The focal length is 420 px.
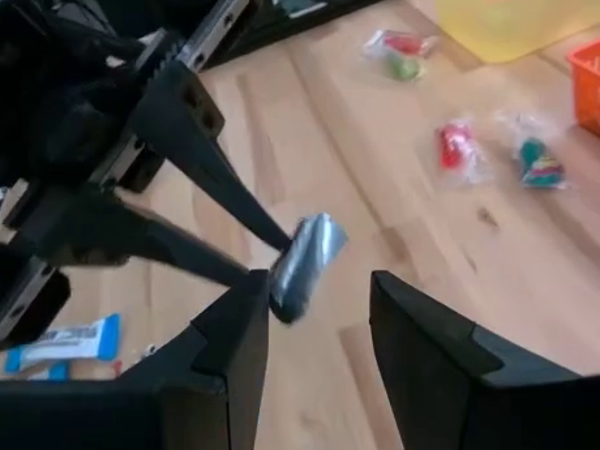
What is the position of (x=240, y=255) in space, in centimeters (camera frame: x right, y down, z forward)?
(-4.8, 2.4, 34.1)

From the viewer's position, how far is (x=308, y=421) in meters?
0.25

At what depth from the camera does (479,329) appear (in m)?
0.07

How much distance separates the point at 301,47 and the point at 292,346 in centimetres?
38.5

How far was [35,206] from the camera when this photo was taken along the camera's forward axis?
0.464 ft

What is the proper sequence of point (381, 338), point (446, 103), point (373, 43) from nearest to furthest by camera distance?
1. point (381, 338)
2. point (446, 103)
3. point (373, 43)

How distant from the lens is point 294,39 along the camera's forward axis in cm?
54.3

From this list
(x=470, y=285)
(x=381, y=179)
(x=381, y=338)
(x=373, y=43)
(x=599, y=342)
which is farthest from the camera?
(x=373, y=43)

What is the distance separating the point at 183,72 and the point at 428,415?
0.12m

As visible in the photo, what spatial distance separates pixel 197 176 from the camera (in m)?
0.15

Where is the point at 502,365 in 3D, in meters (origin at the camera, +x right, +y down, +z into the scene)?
(0.029, 0.020, 0.062)

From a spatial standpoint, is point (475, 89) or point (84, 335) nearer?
point (84, 335)

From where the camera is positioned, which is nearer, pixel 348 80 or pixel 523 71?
pixel 523 71

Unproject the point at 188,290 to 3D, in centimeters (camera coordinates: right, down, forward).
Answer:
(-8.7, 5.1, 33.1)

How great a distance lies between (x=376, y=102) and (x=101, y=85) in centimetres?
31.7

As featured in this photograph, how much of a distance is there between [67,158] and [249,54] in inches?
17.89

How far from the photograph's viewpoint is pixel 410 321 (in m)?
0.08

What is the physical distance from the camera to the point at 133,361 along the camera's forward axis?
30.2cm

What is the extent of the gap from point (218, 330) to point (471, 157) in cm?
31.3

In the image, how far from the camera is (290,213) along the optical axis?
0.35 metres

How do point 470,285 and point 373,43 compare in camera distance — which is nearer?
point 470,285

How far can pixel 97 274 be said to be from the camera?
14.46 inches

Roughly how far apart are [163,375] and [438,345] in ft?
0.14
